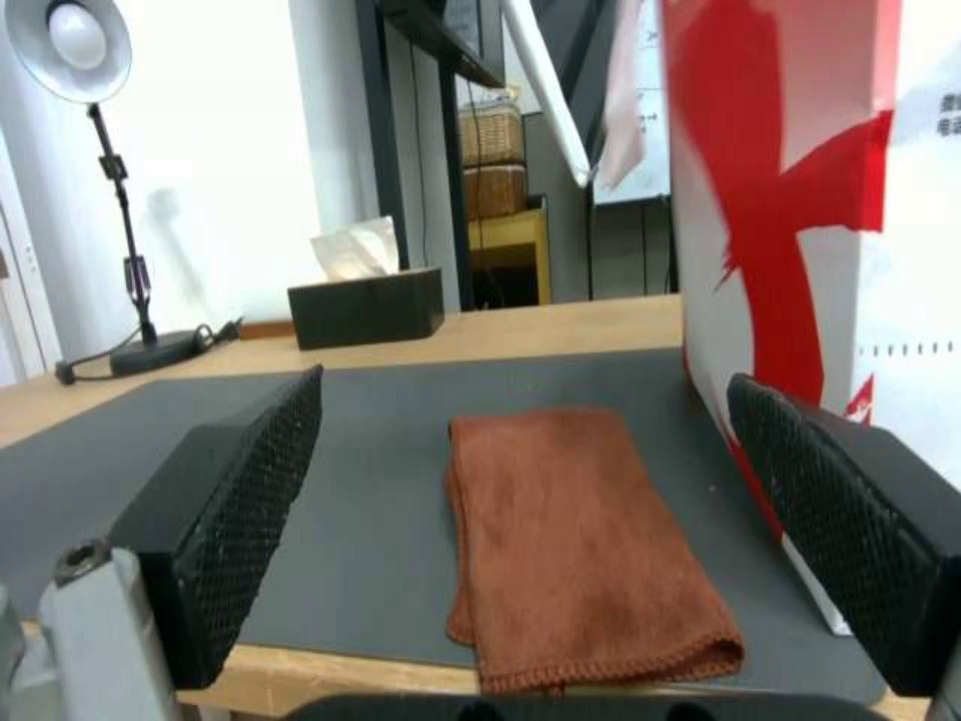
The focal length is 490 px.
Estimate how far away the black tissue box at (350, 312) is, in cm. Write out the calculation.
True size ≈ 24.0 cm
Opposite edges: (293, 321), (441, 300)
Size in the image = sqrt((441 - 293)^2 + (321 - 300)^2) = 149 px
Distance = focal length * true size / size in the image = 490 * 24.0 / 149 = 78.9 cm
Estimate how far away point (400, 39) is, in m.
1.045
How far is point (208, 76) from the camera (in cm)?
91.1
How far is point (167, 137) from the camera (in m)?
0.958
